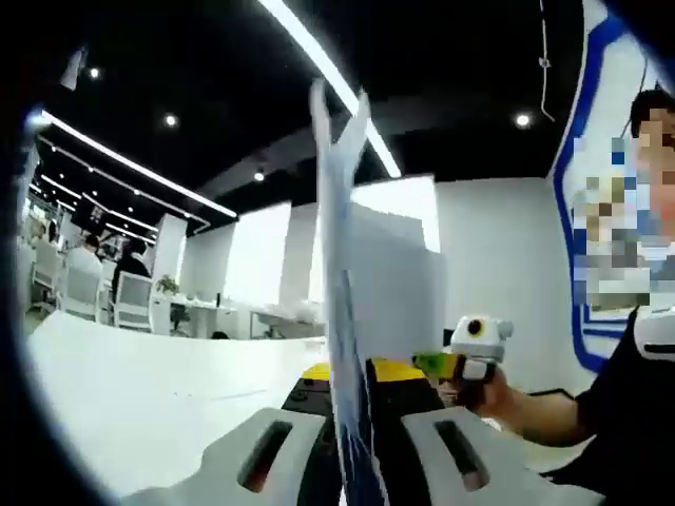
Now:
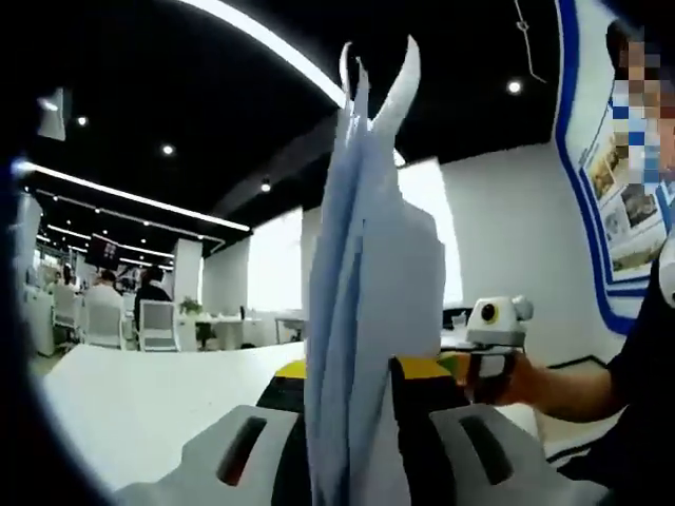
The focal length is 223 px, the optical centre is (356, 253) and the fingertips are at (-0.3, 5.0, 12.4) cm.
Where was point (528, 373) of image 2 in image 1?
[504, 390]
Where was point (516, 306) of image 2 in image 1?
[498, 325]
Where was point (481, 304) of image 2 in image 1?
[467, 320]
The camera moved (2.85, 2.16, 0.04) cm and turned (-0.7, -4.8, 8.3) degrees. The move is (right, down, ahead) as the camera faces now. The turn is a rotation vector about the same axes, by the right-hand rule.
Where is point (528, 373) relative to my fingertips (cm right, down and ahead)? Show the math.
In image 1: (504, 390)
Lens distortion: too large to triangulate
Estimated depth: about 19.8 cm
Right of the camera: about 23.2 cm
Down from the camera: about 16.2 cm
Offset = (right, down, depth) - fingertips = (23.2, 16.2, 19.8) - (-0.3, 5.0, 12.4) = (23.5, 11.2, 7.4) cm
Between the fingers? no
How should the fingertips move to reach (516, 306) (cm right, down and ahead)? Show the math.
In image 1: (498, 325)
Lens distortion: too large to triangulate
Estimated depth: about 23.7 cm
Right of the camera: about 21.5 cm
Down from the camera: about 7.1 cm
Offset = (right, down, depth) - fingertips = (21.5, 7.1, 23.7) - (-0.3, 5.0, 12.4) = (21.8, 2.1, 11.3) cm
Between the fingers? no
